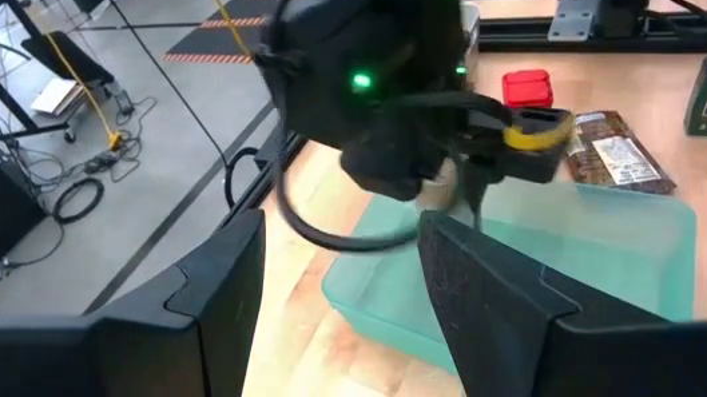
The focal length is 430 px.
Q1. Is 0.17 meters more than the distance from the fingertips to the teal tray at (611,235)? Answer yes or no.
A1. no

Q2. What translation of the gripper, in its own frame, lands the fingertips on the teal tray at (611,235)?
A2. right by 0.277 meters / down by 0.147 meters / forward by 0.256 meters

